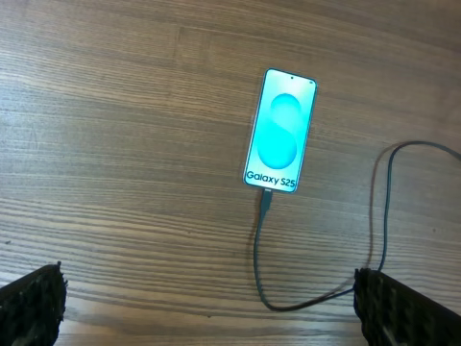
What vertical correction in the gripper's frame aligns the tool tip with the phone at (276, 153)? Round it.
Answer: 0.08 meters down.
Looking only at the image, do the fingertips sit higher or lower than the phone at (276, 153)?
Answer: Lower.
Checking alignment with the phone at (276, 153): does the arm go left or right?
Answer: Right.
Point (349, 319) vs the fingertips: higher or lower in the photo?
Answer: Lower.
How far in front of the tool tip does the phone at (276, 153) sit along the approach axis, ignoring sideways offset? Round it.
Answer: Roughly 0.29 meters.
